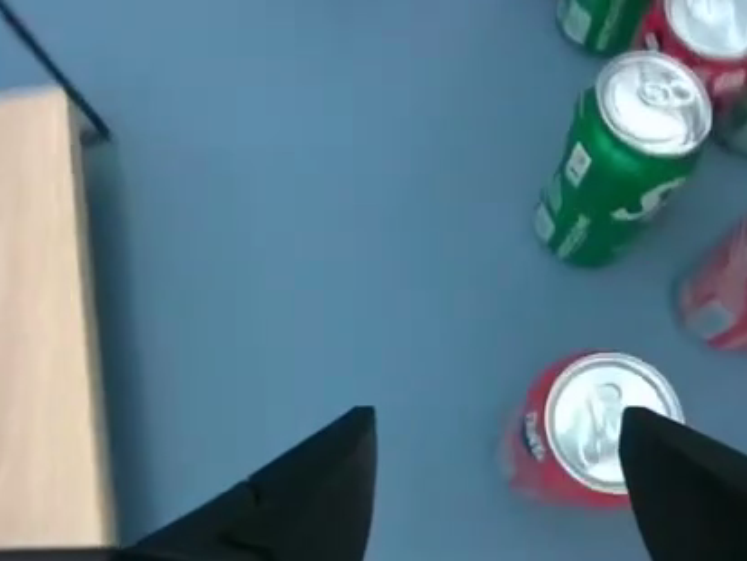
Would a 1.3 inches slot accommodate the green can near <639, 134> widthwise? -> no
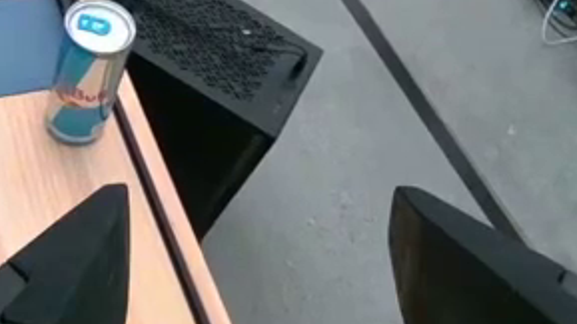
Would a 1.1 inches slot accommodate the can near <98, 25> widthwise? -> no
